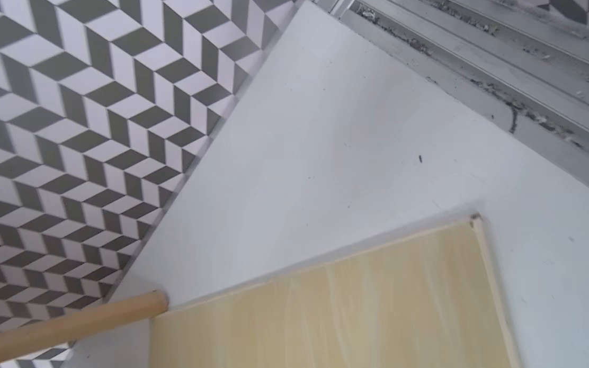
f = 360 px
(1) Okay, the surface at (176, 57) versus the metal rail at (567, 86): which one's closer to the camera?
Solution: The metal rail at (567, 86)
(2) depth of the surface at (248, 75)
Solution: Approx. 394 millimetres
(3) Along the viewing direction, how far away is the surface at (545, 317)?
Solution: Approx. 171 millimetres
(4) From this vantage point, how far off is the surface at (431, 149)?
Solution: Approx. 239 millimetres
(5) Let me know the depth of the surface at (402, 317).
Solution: Approx. 202 millimetres
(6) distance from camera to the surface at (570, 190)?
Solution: Approx. 192 millimetres
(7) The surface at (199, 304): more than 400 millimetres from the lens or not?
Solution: No
